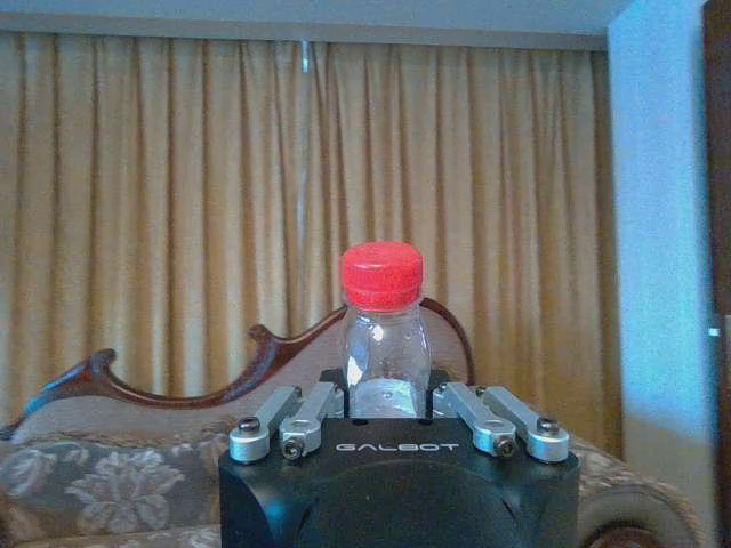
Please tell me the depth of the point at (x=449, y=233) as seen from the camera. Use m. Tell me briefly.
Approximately 2.28m.
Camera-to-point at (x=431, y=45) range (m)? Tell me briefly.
Roughly 2.27m from the viewpoint.
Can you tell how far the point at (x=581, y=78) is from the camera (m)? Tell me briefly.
It's roughly 2.36m from the lens.
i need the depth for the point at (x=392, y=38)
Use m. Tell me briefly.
Roughly 2.18m.
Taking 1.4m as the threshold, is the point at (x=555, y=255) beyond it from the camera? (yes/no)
yes
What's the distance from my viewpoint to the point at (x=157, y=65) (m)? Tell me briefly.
I'd estimate 2.14m.
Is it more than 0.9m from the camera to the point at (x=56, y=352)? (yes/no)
yes
